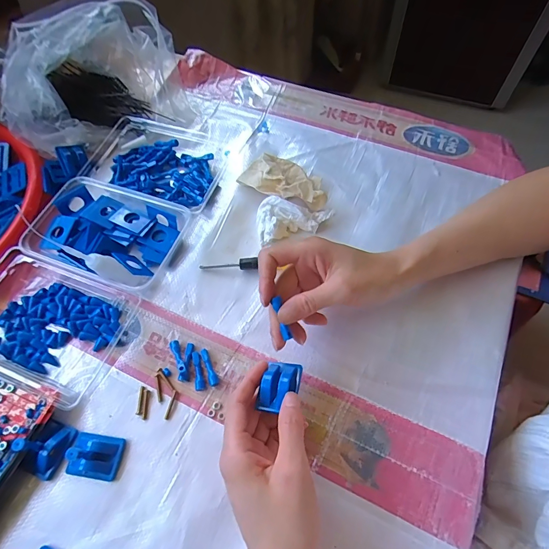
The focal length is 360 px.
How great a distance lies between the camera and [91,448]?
0.308 m

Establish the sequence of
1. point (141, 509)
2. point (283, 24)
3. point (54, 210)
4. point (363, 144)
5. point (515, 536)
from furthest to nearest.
1. point (283, 24)
2. point (363, 144)
3. point (54, 210)
4. point (515, 536)
5. point (141, 509)

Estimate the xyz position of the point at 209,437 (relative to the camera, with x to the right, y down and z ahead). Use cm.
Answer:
(-5.9, 14.8, 32.2)

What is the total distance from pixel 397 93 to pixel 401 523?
1967 millimetres

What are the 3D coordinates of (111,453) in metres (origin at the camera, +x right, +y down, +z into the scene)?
(-0.143, 0.156, 0.312)

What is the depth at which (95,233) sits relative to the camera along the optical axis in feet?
1.338

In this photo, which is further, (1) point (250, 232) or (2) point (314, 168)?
(2) point (314, 168)

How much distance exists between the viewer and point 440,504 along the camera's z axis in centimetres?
28.8

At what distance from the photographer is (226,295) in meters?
0.389

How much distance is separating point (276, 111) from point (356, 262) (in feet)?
1.089

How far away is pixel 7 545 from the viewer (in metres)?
0.294

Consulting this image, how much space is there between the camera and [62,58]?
1.503ft

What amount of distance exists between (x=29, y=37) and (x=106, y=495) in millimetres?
526

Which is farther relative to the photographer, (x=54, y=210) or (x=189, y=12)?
(x=189, y=12)

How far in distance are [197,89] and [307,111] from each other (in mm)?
183

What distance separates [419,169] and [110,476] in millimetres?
476

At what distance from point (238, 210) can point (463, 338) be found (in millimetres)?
284

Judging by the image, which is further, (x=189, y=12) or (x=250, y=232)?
(x=189, y=12)

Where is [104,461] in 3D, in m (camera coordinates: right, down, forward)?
(-0.146, 0.162, 0.308)

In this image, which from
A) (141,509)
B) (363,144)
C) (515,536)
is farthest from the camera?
(363,144)

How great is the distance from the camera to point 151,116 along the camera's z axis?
49.9 centimetres

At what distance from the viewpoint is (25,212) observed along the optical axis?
0.418 meters

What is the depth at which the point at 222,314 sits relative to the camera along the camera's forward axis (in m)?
0.378
